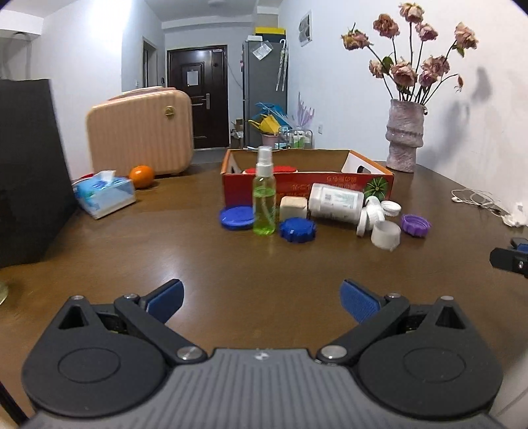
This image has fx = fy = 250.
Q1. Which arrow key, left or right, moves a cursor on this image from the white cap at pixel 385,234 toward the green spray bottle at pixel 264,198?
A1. left

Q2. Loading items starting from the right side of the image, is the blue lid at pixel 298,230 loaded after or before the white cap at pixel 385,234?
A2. after

